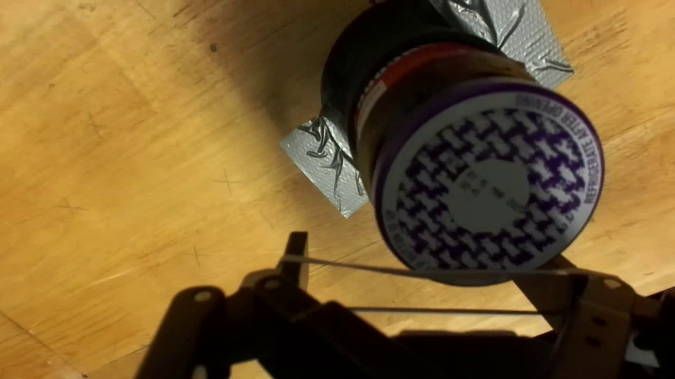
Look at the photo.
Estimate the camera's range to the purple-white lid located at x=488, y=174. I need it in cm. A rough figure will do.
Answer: Roughly 11 cm.
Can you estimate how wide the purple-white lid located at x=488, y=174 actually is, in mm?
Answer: Around 66 mm across.
